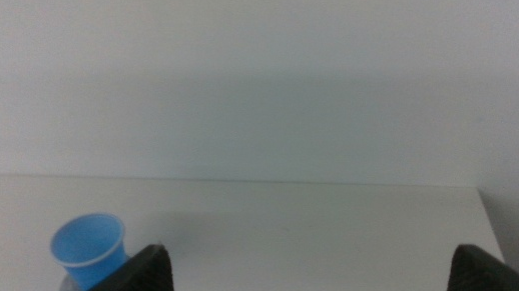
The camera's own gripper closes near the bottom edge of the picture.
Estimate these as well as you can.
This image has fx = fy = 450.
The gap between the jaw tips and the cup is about 42.3cm.
